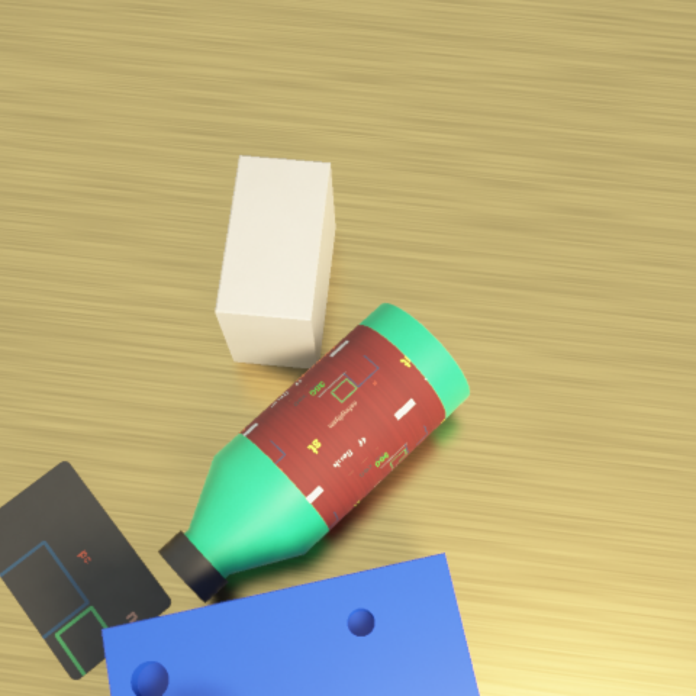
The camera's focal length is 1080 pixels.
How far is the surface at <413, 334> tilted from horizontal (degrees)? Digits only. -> 4
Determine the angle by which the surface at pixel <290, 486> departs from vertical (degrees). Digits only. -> 71
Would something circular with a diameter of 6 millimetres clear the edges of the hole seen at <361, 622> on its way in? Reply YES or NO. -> YES
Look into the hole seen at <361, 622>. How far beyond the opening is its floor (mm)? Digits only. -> 11
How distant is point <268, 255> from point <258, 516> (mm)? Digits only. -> 111
